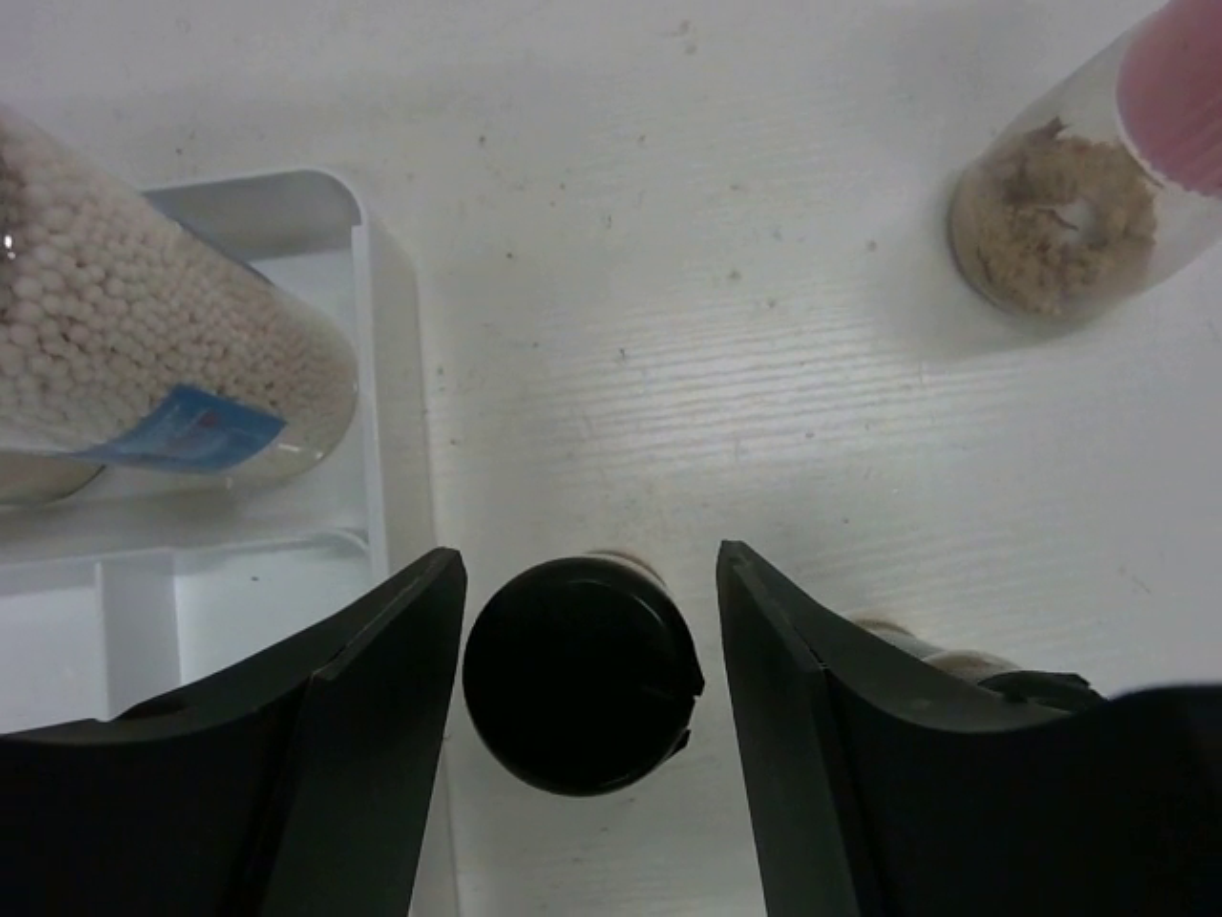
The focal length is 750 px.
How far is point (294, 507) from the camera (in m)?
0.235
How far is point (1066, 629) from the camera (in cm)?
22.6
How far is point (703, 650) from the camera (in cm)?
23.0
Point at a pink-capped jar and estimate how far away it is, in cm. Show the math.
Pixel: (1093, 199)
Edges: (1055, 90), (1187, 262)
Span in pixels = √((1187 − 1055)² + (262 − 90)²) = 217 px
Physical span ≈ 5.6 cm
Distance from the camera = focal length × physical span / span in pixels = 750 × 5.6 / 217 = 19.4 cm
